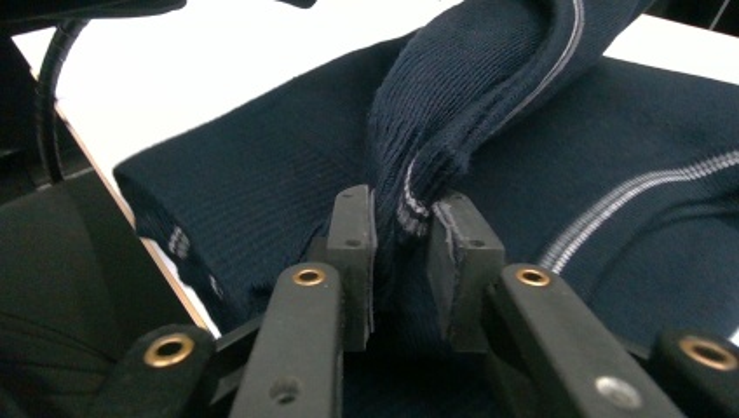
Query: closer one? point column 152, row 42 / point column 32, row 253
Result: Point column 32, row 253
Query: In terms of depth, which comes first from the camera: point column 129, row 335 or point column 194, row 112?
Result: Point column 129, row 335
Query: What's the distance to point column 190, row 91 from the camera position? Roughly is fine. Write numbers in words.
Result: Twenty-eight centimetres
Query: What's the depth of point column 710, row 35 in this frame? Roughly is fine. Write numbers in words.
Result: Forty-two centimetres
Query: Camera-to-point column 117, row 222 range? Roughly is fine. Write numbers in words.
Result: Twenty-six centimetres
